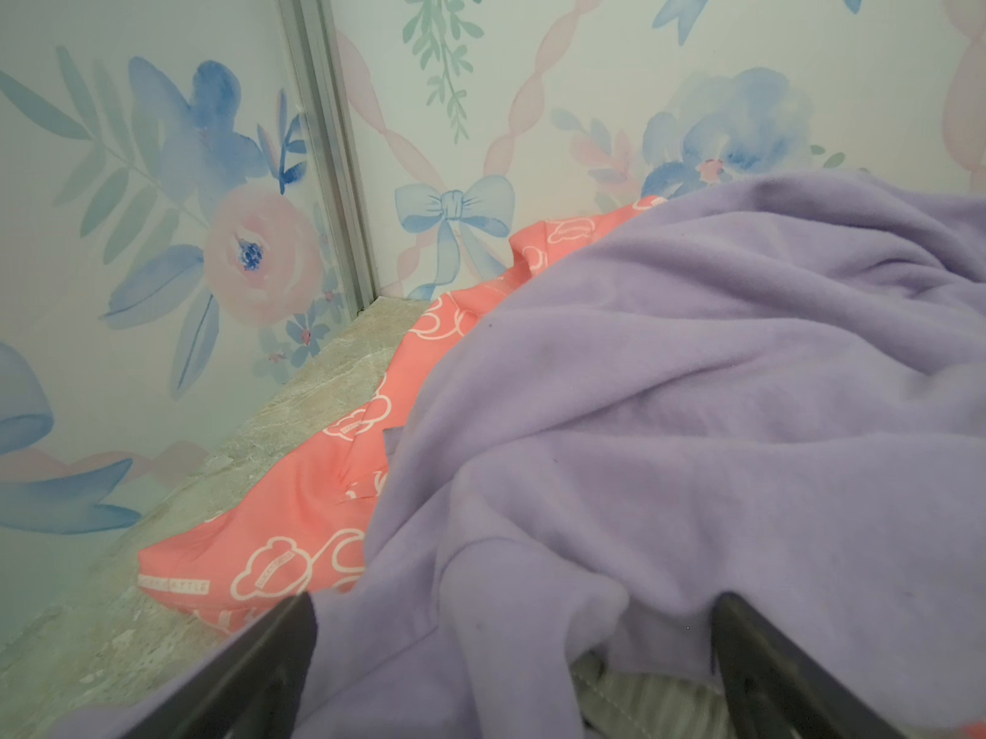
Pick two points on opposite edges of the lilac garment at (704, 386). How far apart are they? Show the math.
True span: about 17.0 cm
Opposite edges: (704, 191), (704, 678)
Span in pixels = 678 - 191 = 487 px
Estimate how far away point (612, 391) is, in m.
0.131
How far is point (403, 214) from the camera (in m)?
0.487
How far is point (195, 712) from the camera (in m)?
0.061
